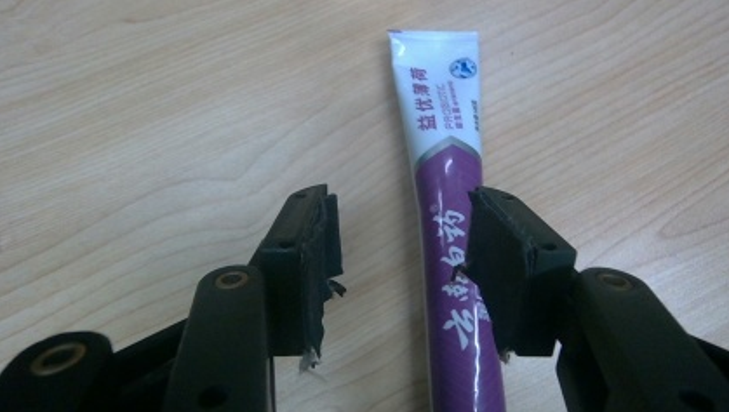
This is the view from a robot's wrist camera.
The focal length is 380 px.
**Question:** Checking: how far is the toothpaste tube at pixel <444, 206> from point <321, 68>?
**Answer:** The straight-line distance between the toothpaste tube at pixel <444, 206> and point <321, 68> is 10 centimeters.

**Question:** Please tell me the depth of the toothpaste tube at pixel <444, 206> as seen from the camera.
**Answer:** Along the camera's viewing axis, the toothpaste tube at pixel <444, 206> is 15 centimeters out.

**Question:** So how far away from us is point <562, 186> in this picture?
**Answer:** Point <562, 186> has a depth from the camera of 18 centimeters.

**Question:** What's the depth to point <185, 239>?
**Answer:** Point <185, 239> is at a depth of 18 centimeters.

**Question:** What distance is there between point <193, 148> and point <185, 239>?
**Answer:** As the crow flies, point <193, 148> to point <185, 239> is 5 centimeters.

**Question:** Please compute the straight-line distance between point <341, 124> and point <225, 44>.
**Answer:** As the crow flies, point <341, 124> to point <225, 44> is 8 centimeters.

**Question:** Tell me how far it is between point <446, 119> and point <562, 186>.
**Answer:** The segment joining point <446, 119> and point <562, 186> has a length of 7 centimeters.

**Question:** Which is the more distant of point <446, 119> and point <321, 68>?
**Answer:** Between point <446, 119> and point <321, 68>, the greater distance from the camera belongs to point <321, 68>.

